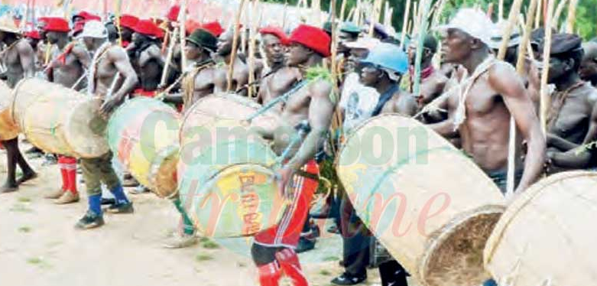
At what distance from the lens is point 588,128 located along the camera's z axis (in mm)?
4382

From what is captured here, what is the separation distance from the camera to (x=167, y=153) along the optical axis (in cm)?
527

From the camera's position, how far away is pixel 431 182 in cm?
323

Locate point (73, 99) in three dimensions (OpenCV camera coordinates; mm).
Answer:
(-1836, -359, 6390)

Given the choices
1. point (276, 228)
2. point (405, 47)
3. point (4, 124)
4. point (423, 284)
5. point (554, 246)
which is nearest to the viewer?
point (554, 246)

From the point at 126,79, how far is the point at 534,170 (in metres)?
3.97

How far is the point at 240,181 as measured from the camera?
13.3 ft

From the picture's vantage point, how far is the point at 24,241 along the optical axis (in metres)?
6.17

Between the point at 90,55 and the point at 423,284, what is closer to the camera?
the point at 423,284

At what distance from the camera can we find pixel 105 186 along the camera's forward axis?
7.75 meters

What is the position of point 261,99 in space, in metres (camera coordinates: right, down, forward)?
(-0.26, -0.30, 5.50)

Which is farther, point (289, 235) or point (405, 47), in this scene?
point (405, 47)

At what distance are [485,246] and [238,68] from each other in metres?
3.91

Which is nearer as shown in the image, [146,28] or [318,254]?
[318,254]

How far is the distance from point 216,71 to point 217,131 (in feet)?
7.41

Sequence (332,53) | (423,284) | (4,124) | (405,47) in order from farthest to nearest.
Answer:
(405,47) → (4,124) → (332,53) → (423,284)

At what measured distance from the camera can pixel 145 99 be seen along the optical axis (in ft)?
18.7

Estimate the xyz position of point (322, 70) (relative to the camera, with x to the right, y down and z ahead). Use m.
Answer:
(0.14, -0.41, 4.44)

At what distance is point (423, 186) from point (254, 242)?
1.40 m

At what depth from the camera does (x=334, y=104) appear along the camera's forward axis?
4403mm

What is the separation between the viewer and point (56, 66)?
25.6ft

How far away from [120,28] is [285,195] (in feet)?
14.8

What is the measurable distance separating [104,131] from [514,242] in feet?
14.4
